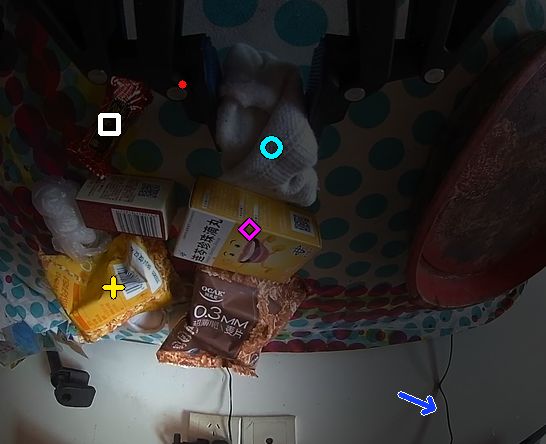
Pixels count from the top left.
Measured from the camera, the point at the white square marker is 4.4 in away.
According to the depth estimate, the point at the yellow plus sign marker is 6.4 in from the camera.
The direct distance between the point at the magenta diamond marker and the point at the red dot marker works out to 3.8 in.
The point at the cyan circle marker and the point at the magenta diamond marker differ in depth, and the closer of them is the point at the cyan circle marker.
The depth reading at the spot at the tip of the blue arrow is 12.4 in.
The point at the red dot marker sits 2.8 in from the camera.
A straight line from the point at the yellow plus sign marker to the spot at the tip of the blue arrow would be 19.7 in long.
